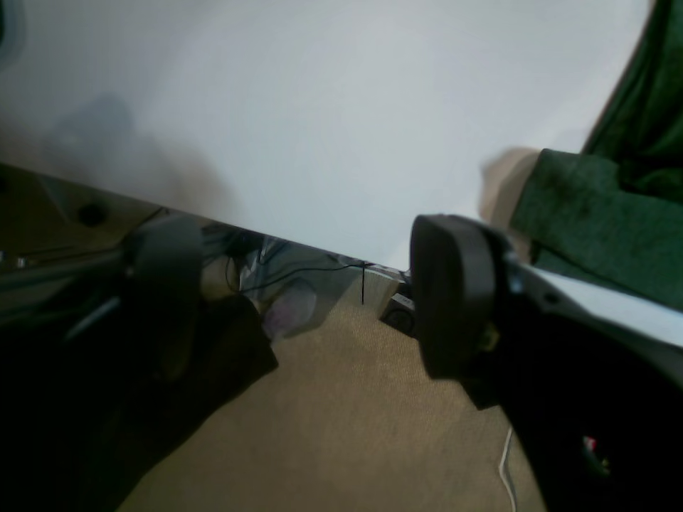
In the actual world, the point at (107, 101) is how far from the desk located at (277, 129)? About 12.9 cm, straight-line.
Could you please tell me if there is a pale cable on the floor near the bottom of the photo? Yes, a thin pale cable lies on the floor near the bottom right.
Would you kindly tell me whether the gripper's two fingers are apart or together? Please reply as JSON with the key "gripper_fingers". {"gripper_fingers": "apart"}
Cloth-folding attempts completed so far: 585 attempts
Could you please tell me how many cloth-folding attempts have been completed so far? So far, 585 attempts have been completed.
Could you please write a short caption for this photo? A gripper hovers by the edge of a white table with a dark green cloth on it.
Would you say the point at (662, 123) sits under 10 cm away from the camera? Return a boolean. False
